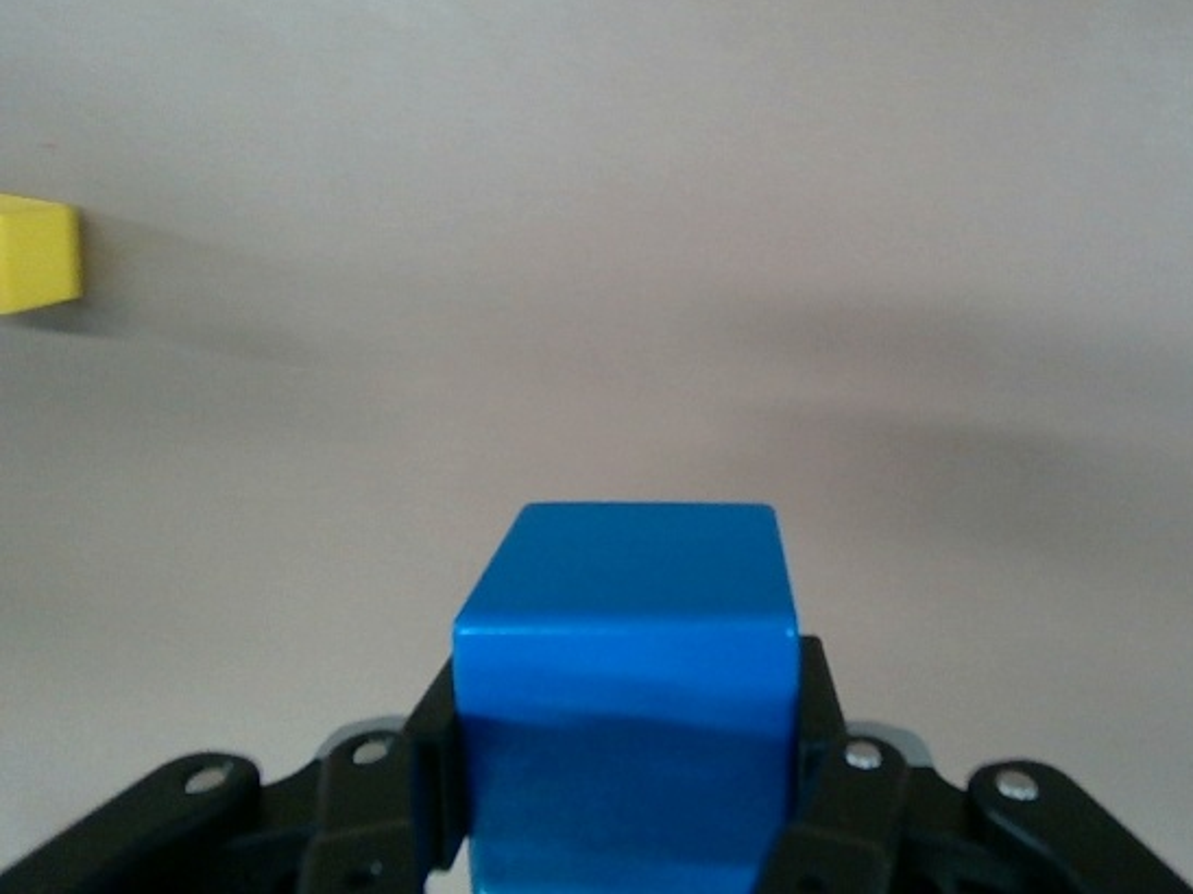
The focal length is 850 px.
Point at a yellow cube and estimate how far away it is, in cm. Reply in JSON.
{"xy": [40, 256], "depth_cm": 41.7}
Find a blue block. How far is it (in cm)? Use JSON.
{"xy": [622, 701], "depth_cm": 12.4}
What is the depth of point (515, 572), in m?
0.138
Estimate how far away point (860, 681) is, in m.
0.493
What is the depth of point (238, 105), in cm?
41.3
